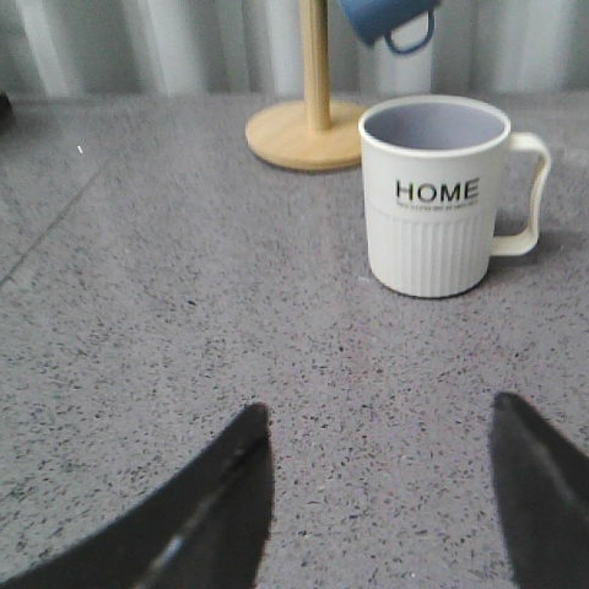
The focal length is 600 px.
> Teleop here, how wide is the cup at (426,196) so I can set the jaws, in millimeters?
It measures about 104 millimeters.
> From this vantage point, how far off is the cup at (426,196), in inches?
12.4 inches from the camera.
